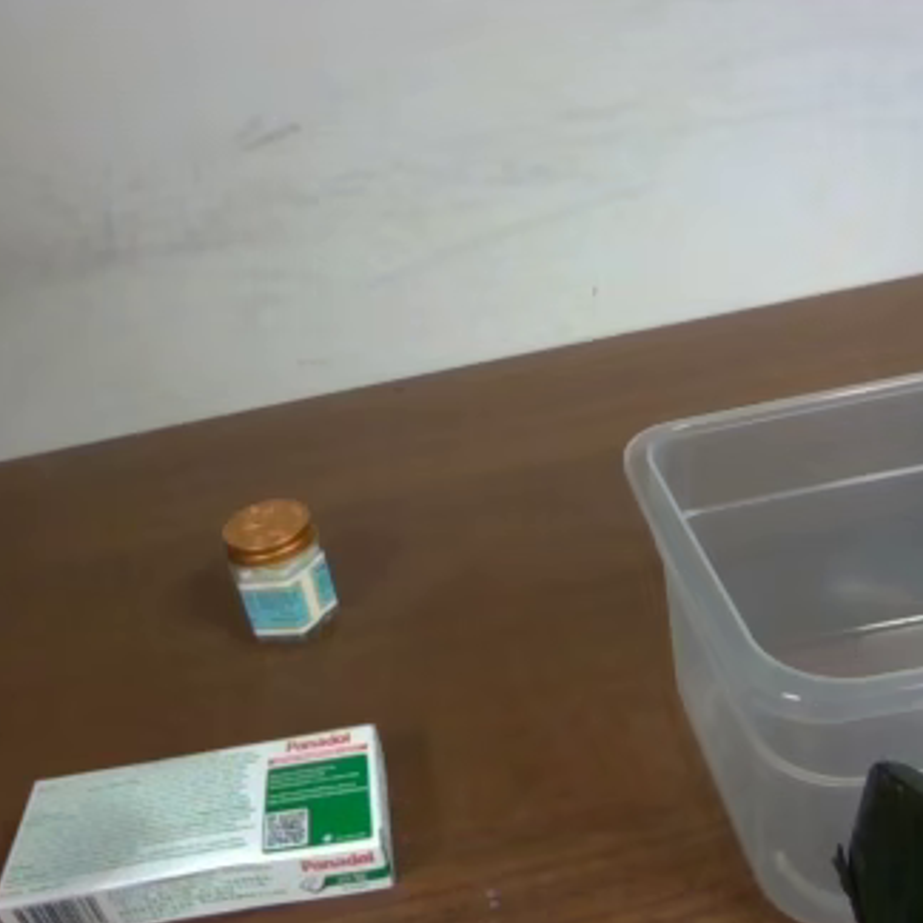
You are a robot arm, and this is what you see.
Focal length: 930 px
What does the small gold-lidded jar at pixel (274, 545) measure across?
My estimate is 3.9 centimetres.

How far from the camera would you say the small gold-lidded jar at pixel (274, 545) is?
Its depth is about 38.8 centimetres.

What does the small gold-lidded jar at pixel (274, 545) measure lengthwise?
6.1 centimetres or so.

